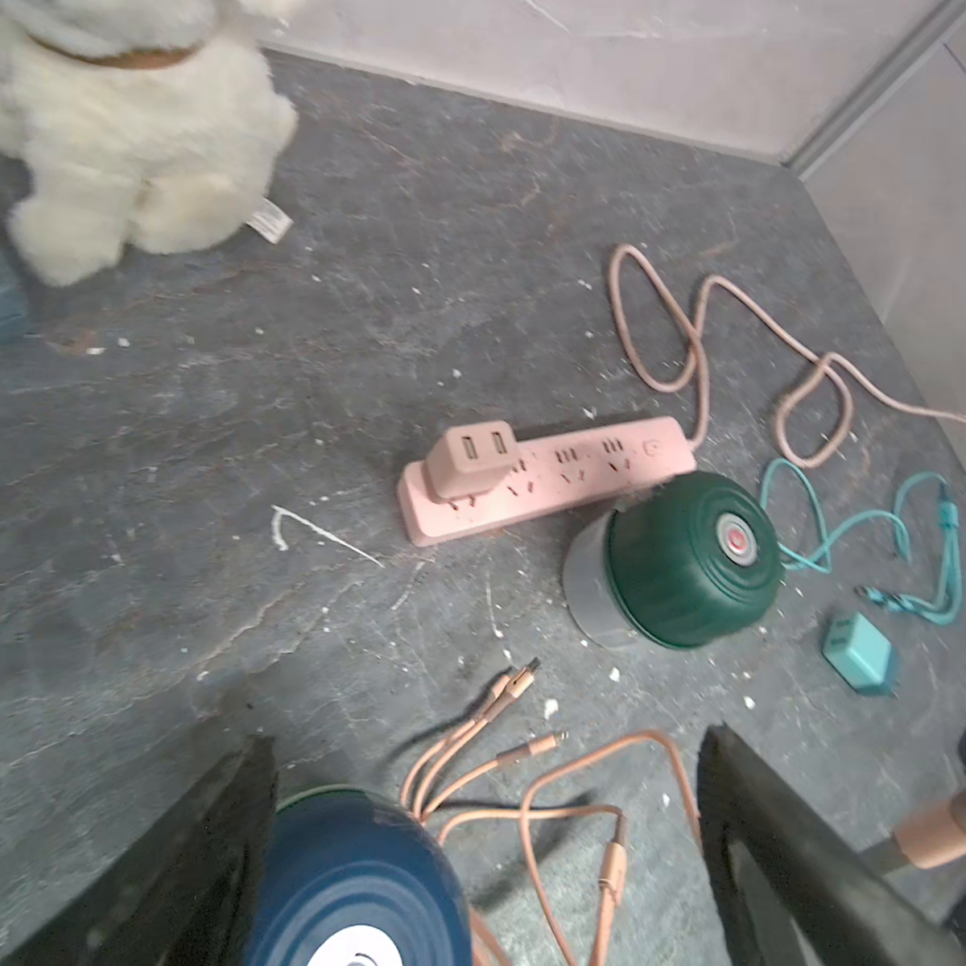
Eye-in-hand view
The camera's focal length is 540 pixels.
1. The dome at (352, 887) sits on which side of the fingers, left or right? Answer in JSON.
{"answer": "left"}
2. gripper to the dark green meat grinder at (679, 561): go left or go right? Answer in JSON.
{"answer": "right"}
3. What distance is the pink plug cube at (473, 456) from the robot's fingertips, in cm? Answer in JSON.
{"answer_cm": 19.6}
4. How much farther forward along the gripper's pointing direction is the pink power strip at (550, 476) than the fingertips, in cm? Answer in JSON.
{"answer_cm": 25.0}
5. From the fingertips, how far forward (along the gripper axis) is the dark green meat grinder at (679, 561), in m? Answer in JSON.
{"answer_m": 0.156}
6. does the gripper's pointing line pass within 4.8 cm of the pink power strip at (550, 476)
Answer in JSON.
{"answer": false}
